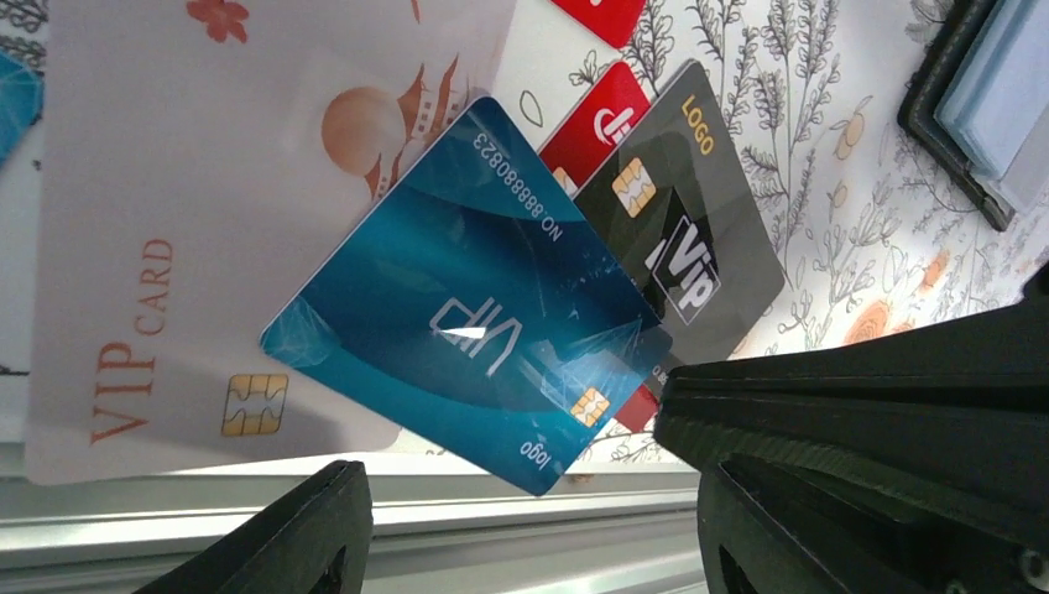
**Question:** Is this statement true or false: the blue VIP card located at (471, 318) is smaller than the red card located at (610, 110) in real life? Return JSON.
**Answer:** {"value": "false"}

**Question:** With the camera looking straight north, which compass direction, east or west, leads from the black VIP card located at (664, 201) toward the white VIP card located at (245, 111)? Return JSON.
**Answer:** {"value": "west"}

**Question:** A crop window starts centred on the image; to bring it closer to the white VIP card located at (245, 111), should it slide right or left? Return JSON.
**Answer:** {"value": "left"}

**Question:** Switching sharp focus from the white VIP card located at (245, 111) to the blue VIP card located at (471, 318), should the focus distance move nearer or farther? Return JSON.
**Answer:** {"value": "farther"}

**Question:** Is the arm more likely to bump nearby things while moving the blue VIP card located at (471, 318) than while moving the red card located at (610, 110)? Return JSON.
**Answer:** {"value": "yes"}

**Question:** Working rightmost-first in the camera view, which should be grasped before the other, the black VIP card located at (664, 201) or the blue VIP card located at (471, 318)? Return JSON.
**Answer:** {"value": "the black VIP card"}

